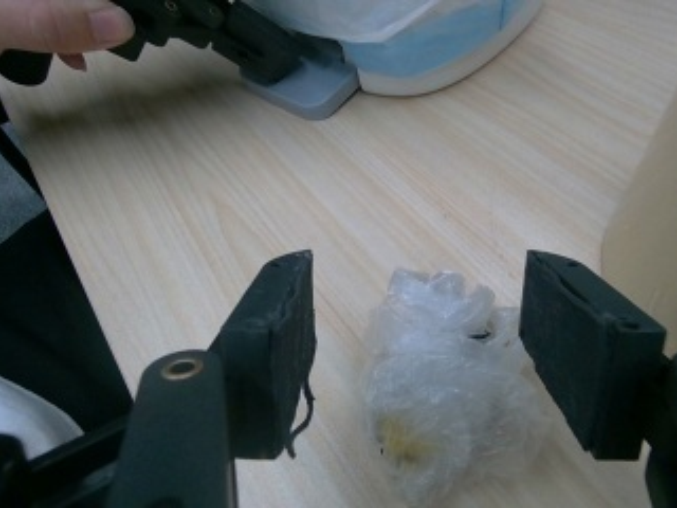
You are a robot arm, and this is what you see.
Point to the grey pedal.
x=307, y=85
